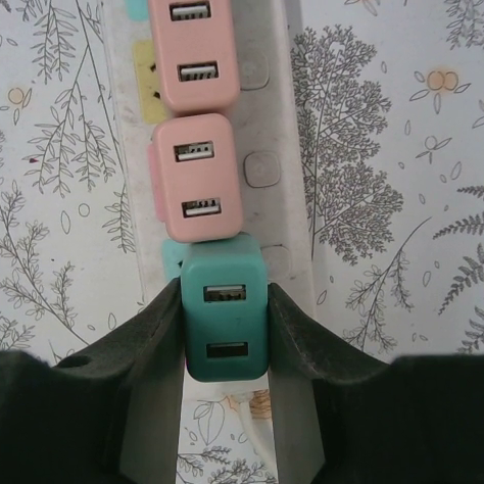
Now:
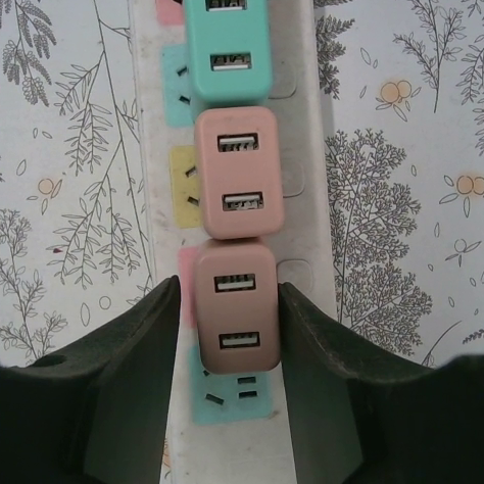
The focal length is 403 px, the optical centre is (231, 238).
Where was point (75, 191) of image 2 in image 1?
[45, 100]
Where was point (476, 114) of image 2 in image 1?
[448, 6]
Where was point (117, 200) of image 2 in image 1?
[89, 107]
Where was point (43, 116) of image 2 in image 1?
[6, 23]
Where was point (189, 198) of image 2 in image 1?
[155, 93]
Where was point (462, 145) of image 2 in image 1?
[432, 39]
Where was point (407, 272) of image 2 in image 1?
[379, 170]
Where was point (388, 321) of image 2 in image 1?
[360, 219]
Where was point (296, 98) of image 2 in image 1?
out of view
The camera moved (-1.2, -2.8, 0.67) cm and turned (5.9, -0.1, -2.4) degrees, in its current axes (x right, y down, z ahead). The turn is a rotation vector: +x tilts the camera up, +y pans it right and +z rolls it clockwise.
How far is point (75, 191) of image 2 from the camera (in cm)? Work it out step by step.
Match in image 1: (45, 100)
Lens distortion: small
Corrected for the turn = (45, 100) rotated by (-5.9, 0.1, 2.4) degrees = (56, 138)
Parallax in y = 138 - 191 = -53 px
Pixels from centre = 138 - 238 = -100 px
Depth = (focal length * move down - pixels from centre * move ahead) / parallax = (403 * (-2.8) - (-100) * 0.67) / (-53) = (-1128.4 - (-67)) / (-53) = -1061.4 / (-53) = 20.0 cm
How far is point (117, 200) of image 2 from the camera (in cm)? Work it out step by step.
Match in image 1: (89, 107)
Lens distortion: small
Corrected for the turn = (89, 107) rotated by (-5.9, 0.1, 2.4) degrees = (98, 146)
Parallax in y = 146 - 200 = -54 px
Pixels from centre = 146 - 238 = -92 px
Depth = (focal length * move down - pixels from centre * move ahead) / parallax = (403 * (-2.8) - (-92) * 0.67) / (-54) = (-1128.4 - (-61.64)) / (-54) = -1066.76 / (-54) = 19.8 cm
